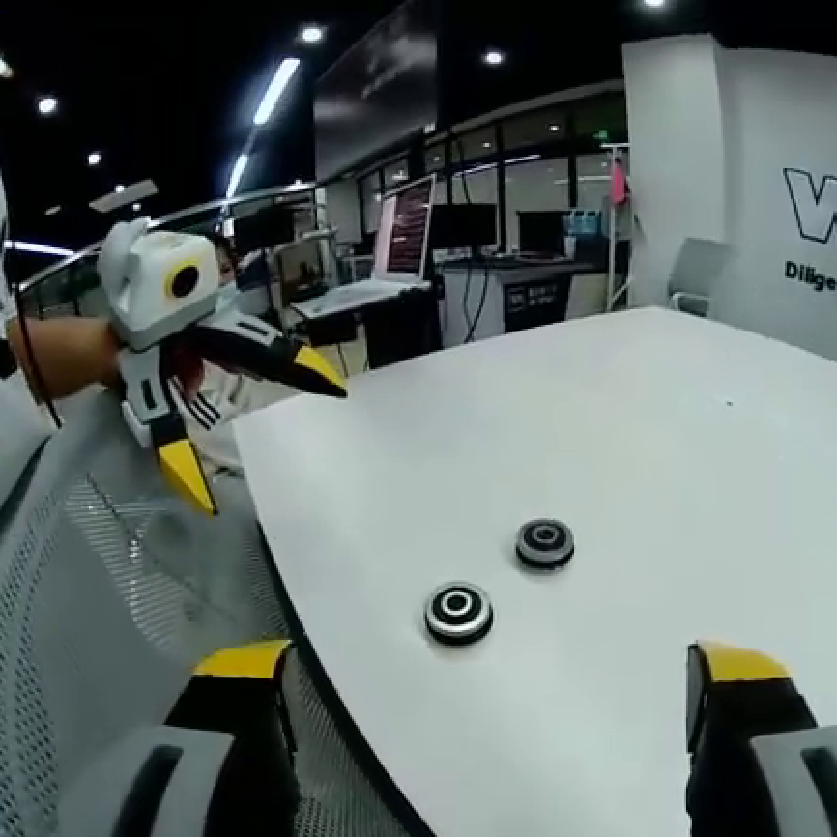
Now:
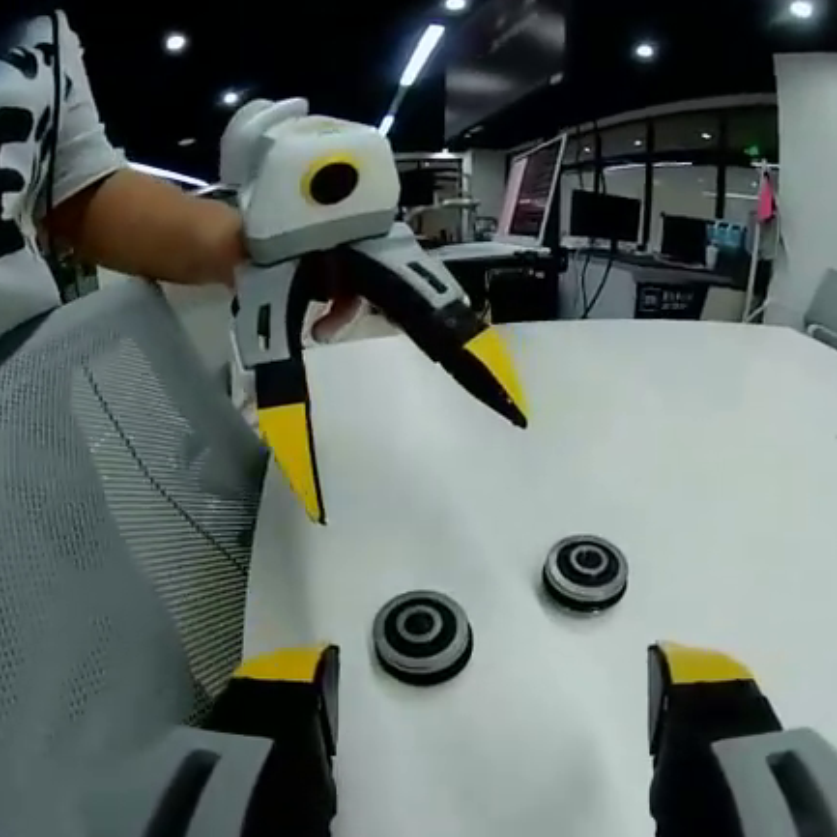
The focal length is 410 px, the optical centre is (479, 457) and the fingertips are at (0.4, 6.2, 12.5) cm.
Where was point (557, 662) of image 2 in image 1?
[544, 603]
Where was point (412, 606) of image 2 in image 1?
[449, 592]
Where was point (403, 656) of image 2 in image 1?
[449, 626]
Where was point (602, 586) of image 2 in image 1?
[558, 549]
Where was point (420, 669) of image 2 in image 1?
[461, 633]
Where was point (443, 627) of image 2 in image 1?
[472, 602]
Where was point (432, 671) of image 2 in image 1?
[469, 634]
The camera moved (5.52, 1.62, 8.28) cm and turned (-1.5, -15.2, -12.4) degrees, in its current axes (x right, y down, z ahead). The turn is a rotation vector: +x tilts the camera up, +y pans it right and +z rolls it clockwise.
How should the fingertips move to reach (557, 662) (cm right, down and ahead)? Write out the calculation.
Same point in image 1: (544, 603)
Lens distortion: too large to triangulate
Depth ≈ 16.3 cm
Right of the camera ≈ 3.5 cm
Down from the camera ≈ 9.1 cm
Offset = (right, down, depth) − fingertips = (3.5, 9.1, 16.3) − (0.4, 6.2, 12.5) = (3.1, 2.9, 3.8) cm
Is that point where the fingertips would close? no
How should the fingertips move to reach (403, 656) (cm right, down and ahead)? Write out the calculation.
Same point in image 1: (449, 626)
Lens distortion: large, but it has little effect on this depth
With the camera's turn undone = (449, 626) rotated by (1.5, 15.2, 12.4) degrees = (523, 616)
Parallax in x = 523 − 403 = 120 px
Pixels from centre = 523 − 479 = 44 px
Depth = (focal length × move right − pixels from centre × move ahead) ÷ parallax = (410 × 5.52 − 44 × 8.28) ÷ 120 = (2263.2 − 364.32) ÷ 120 = 1898.88 ÷ 120 = 15.8 cm
Right of the camera ≈ -3.2 cm
Down from the camera ≈ 8.5 cm
Offset = (right, down, depth) − fingertips = (-3.2, 8.5, 15.8) − (0.4, 6.2, 12.5) = (-3.6, 2.3, 3.3) cm
Is that point where the fingertips would close? no
